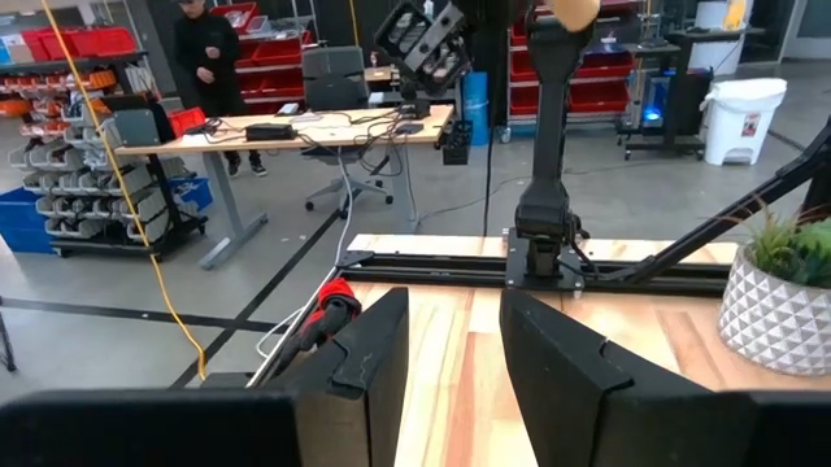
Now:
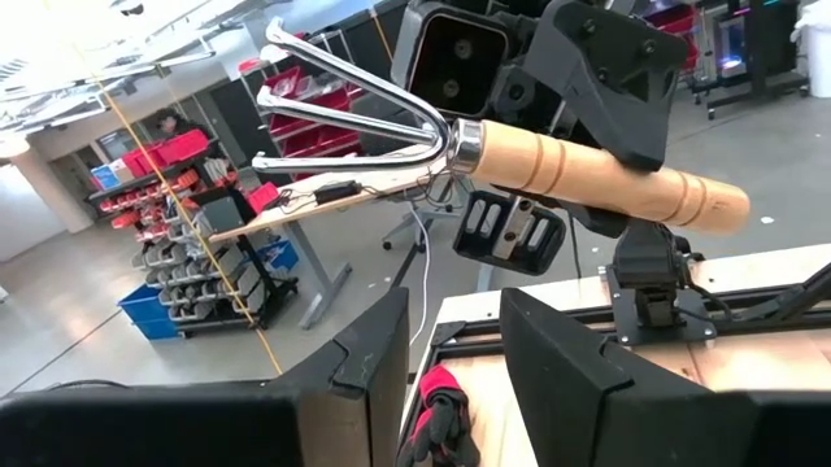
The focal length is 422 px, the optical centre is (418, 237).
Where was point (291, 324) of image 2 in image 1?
[190, 262]
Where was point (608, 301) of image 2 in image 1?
[504, 254]
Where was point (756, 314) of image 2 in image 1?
[617, 276]
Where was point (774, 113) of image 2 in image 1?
[675, 167]
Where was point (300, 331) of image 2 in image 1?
[199, 270]
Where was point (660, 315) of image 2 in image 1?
[544, 266]
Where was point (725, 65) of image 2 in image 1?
[647, 116]
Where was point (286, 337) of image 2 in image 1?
[182, 274]
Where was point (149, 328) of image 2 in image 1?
[16, 238]
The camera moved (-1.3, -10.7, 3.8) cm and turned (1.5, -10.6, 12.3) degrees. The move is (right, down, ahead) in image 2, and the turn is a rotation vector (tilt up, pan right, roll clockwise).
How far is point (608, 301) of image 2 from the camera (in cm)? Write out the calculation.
In image 1: (504, 254)
Lens distortion: small
Without the rotation = (504, 254) rotated by (-1.5, 10.6, -12.3) degrees = (592, 238)
Parallax in y = 238 - 301 = -63 px
Pixels from centre = 238 - 237 = 1 px
Depth = (focal length × move down - pixels from centre × move ahead) / parallax = (422 × (-10.7) - 1 × 3.8) / (-63) = (-4515.4 - 3.8) / (-63) = -4519.2 / (-63) = 71.7 cm
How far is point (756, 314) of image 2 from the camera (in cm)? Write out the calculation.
In image 1: (617, 276)
Lens distortion: small
Without the rotation = (617, 276) rotated by (-1.5, 10.6, -12.3) degrees = (728, 235)
Parallax in y = 235 - 314 = -79 px
Pixels from centre = 235 - 237 = -2 px
Depth = (focal length × move down - pixels from centre × move ahead) / parallax = (422 × (-10.7) - (-2) × 3.8) / (-79) = (-4515.4 - (-7.6)) / (-79) = -4507.8 / (-79) = 57.1 cm
